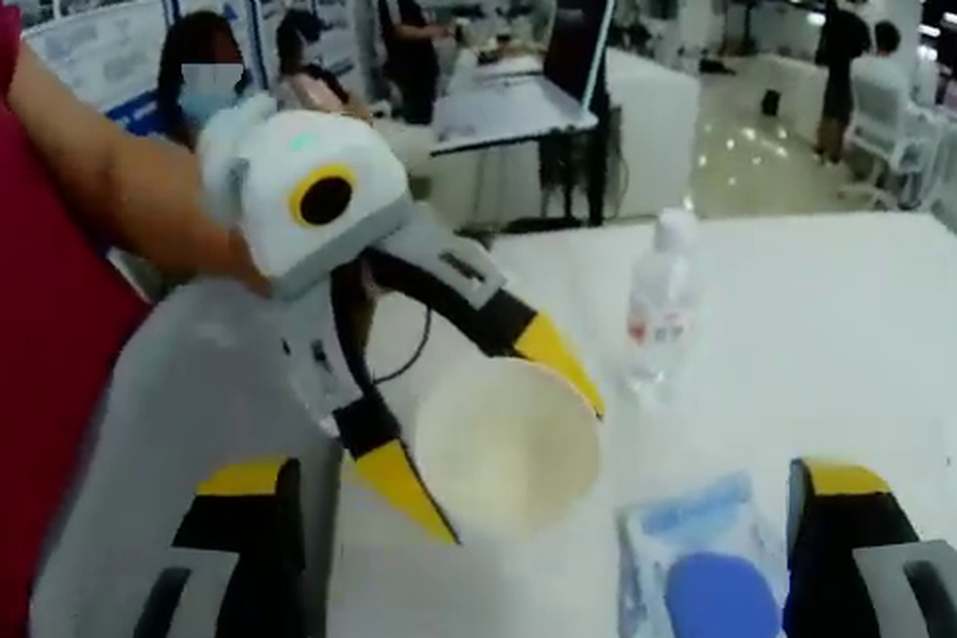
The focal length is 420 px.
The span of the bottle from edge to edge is 5 centimeters.
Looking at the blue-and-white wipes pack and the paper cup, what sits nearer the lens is the paper cup.
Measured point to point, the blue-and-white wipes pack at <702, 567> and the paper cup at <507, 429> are 21 centimeters apart.
